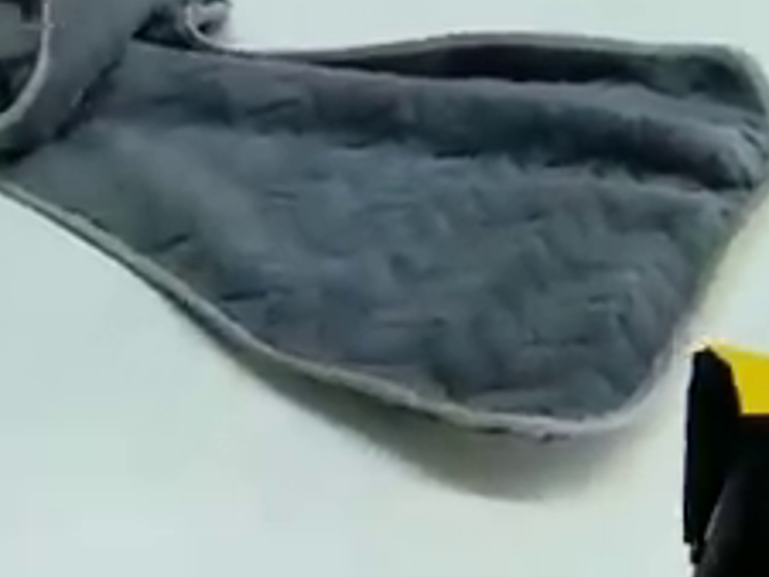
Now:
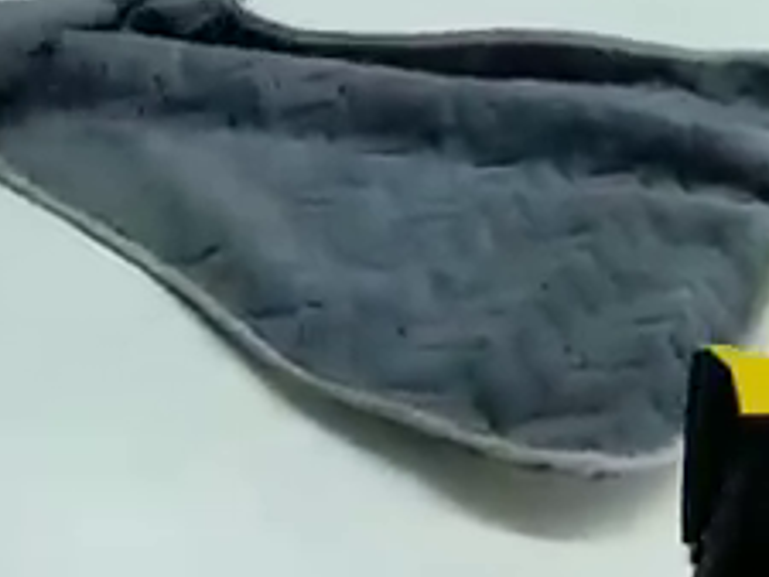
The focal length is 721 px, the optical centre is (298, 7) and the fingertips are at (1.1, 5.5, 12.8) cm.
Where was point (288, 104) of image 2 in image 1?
[254, 102]
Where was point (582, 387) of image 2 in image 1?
[534, 363]
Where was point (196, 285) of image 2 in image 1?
[168, 271]
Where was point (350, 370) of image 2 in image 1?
[316, 347]
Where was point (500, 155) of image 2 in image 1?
[459, 147]
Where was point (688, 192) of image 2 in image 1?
[639, 182]
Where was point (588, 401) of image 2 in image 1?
[540, 375]
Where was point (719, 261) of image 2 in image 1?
[667, 245]
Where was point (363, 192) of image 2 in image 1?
[326, 186]
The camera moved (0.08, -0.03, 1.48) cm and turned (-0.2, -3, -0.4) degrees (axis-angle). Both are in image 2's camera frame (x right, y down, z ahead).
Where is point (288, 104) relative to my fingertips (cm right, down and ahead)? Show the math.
Match in image 1: (254, 102)
Lens distortion: small
Without the rotation = (254, 102) rotated by (0.2, 3, 0.4) degrees = (291, 99)
Disparity in y = 99 − 104 = -5 px, too small to triangulate
Depth ≈ 35.0 cm
Right of the camera = (x − centre x) × depth ÷ focal length = (288 − 298) × 35.0 ÷ 721 = -0.5 cm
Down from the camera = (y − centre y) × depth ÷ focal length = (104 − 7) × 35.0 ÷ 721 = 4.7 cm
Offset = (right, down, depth) − fingertips = (-0.5, 4.7, 35.0) − (1.1, 5.5, 12.8) = (-1.6, -0.8, 22.2) cm
Between the fingers? no
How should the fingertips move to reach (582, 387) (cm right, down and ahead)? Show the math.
Match in image 1: (534, 363)
Lens distortion: too large to triangulate
Depth ≈ 16.6 cm
Right of the camera ≈ 7.8 cm
Down from the camera ≈ 10.4 cm
Offset = (right, down, depth) − fingertips = (7.8, 10.4, 16.6) − (1.1, 5.5, 12.8) = (6.7, 4.9, 3.8) cm
Between the fingers? no
